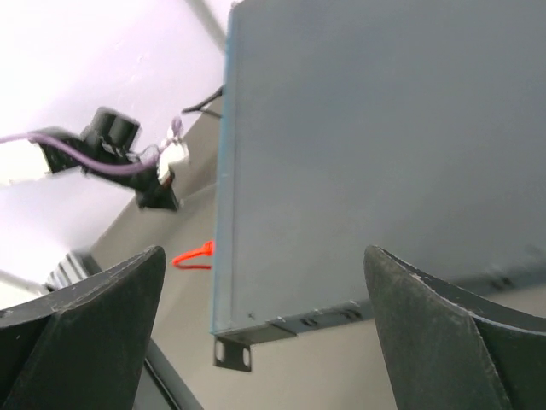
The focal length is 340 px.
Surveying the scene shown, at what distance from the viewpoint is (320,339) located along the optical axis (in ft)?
1.60

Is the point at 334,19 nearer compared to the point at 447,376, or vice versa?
the point at 447,376

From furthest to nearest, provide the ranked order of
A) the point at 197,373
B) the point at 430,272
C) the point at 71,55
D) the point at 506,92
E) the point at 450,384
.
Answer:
the point at 71,55, the point at 197,373, the point at 506,92, the point at 430,272, the point at 450,384

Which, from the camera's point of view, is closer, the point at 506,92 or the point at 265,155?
the point at 506,92

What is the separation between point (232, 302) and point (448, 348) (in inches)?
6.40

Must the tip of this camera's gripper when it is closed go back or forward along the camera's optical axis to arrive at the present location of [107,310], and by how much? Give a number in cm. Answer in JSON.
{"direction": "back", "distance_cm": 5.4}

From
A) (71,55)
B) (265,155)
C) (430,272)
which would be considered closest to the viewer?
(430,272)

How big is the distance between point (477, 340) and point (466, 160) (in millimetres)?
146

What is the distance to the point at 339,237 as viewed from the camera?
0.21 metres

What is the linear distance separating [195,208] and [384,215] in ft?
2.00

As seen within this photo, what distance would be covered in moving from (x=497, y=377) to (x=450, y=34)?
0.25 metres

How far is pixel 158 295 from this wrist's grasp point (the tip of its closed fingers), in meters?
0.05

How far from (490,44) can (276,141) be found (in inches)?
6.36

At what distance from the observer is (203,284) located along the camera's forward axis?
64.0 cm

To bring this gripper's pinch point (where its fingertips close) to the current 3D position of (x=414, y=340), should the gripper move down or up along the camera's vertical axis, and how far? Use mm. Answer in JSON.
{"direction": "down", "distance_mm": 19}

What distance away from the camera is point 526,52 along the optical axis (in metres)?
0.20

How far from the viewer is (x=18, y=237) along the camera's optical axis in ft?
2.66

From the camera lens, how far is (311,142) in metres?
0.26

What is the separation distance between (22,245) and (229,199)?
0.81 metres

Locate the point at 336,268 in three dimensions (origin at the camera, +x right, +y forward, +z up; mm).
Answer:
(37, 197, -36)

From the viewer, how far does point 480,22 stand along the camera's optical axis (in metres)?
0.23

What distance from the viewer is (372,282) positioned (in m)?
0.14

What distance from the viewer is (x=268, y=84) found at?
32.7 centimetres

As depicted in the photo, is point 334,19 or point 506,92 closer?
point 506,92

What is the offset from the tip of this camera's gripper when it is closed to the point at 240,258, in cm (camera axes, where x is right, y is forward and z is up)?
(-2.0, 9.1, -1.6)

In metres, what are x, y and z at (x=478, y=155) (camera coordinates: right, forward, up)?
(0.115, 0.185, 0.030)

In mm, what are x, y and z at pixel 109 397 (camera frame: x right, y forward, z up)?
(-48, 98, -56)
